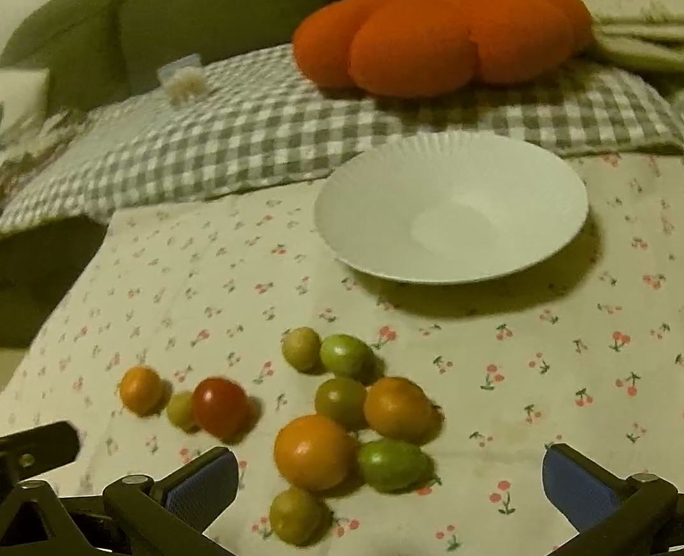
The surface at (211,235) has a depth from the camera of 47.9 cm.
Of the surface at (190,505) and the surface at (546,174), the one nearer the lens is the surface at (190,505).
In this photo, of the surface at (631,447) and the surface at (71,132), the more distant one is the surface at (71,132).
